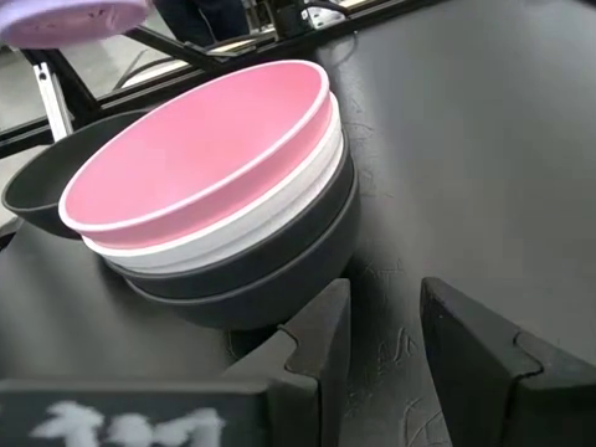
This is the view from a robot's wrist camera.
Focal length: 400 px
Q1. Is the black bowl located at (34, 190) to the left or right of the gripper in the image?
A1. left

Q2. Direction check: does moving the black bowl located at (34, 190) to the pink bowl located at (196, 160) mean going left or right in the image?
A2. right

Q3. Could you work out how the white bowl located at (232, 235) must move to reach the black bowl located at (34, 190), in terms of the camera's left/right, up/down and forward/back? In cm, please. Count left and up and forward as positive.
A3. 24.1, 3.6, 19.9

Q4. Quick one: is the white bowl located at (232, 235) farther from the lens than the pink bowl located at (196, 160), or closer?
A4. closer

